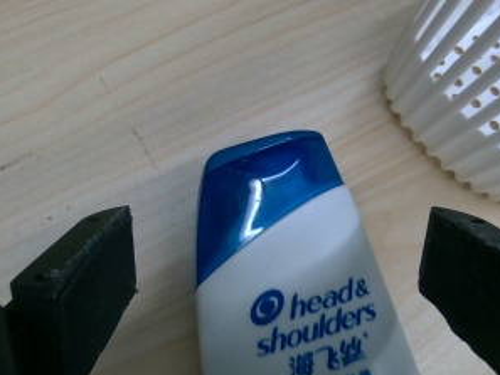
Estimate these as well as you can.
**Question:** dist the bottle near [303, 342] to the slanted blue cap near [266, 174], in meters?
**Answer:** About 0.047 m, straight-line.

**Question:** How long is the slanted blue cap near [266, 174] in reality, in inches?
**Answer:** 1.9 in or so.

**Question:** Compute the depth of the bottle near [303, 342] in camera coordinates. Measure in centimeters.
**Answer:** Roughly 9.3 cm from the viewpoint.

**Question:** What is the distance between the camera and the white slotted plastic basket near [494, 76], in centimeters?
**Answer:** I'd say 10.1 cm.

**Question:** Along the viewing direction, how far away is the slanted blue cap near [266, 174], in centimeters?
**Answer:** Approximately 10.6 cm.

